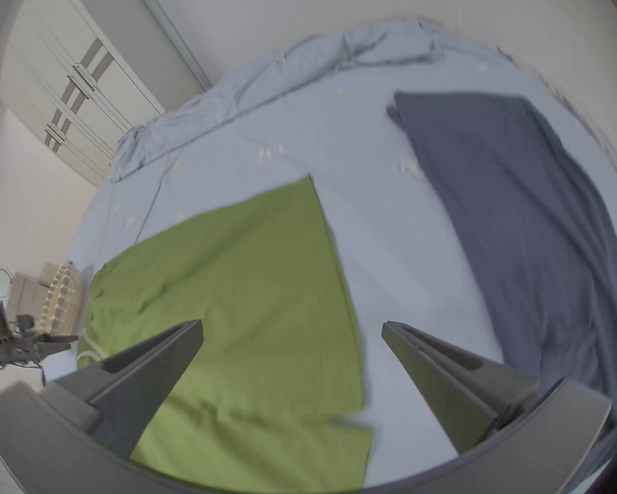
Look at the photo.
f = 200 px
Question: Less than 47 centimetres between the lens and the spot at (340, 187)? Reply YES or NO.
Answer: YES

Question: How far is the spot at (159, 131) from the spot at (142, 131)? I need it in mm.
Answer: 329 millimetres

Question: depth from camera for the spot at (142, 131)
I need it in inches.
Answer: 26.1 inches

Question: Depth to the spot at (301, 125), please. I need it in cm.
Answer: 31.8 centimetres

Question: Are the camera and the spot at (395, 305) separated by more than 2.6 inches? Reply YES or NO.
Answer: YES

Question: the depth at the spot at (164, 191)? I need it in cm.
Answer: 37.3 centimetres

